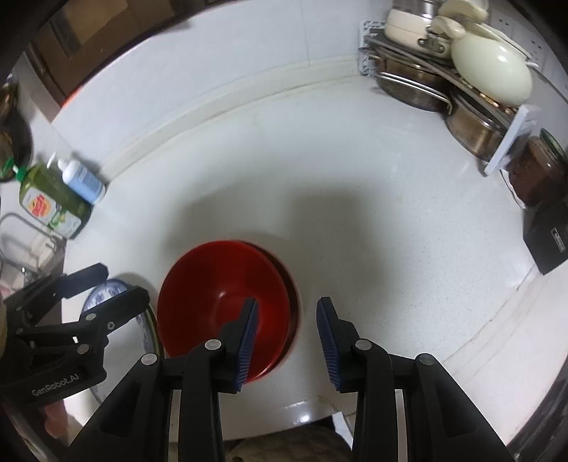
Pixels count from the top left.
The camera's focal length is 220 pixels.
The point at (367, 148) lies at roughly 30.0cm from the camera.
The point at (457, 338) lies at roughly 17.7cm from the camera.
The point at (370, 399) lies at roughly 5.0cm from the camera.
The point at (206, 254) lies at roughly 18.7cm from the camera.
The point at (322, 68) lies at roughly 37.4cm from the camera.
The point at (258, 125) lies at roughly 36.0cm from the camera.
